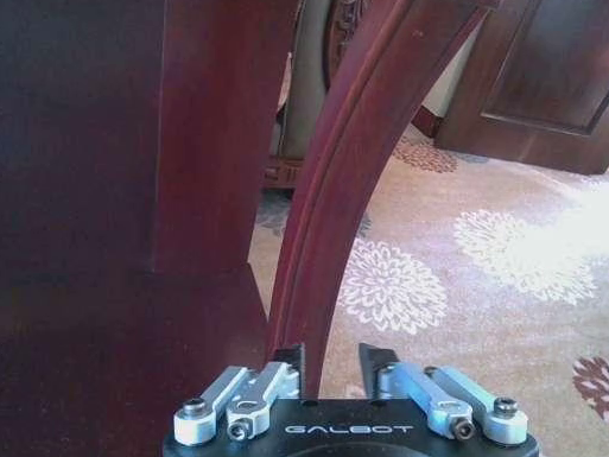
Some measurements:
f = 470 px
Guess how far the surface at (507, 103) is from the lens.
Answer: It's roughly 184.7 cm from the lens.
Compute the depth of the surface at (480, 368) in camera coordinates.
Answer: Approximately 94.4 cm.
depth of the surface at (287, 184) relative to the surface at (165, 177), how much more
Answer: Around 42.4 cm, I think.
Pick the nearer of the surface at (499, 118) and the surface at (96, 163).
Answer: The surface at (96, 163) is closer to the camera.
Along the viewing direction, how far away is the surface at (433, 350)?
Answer: Roughly 95.7 cm.
what's the real distance the surface at (433, 350) to the surface at (165, 177)
Answer: approx 63.1 cm
I'm wondering how far the surface at (499, 118) is from the surface at (507, 103).
Answer: About 6.0 cm.
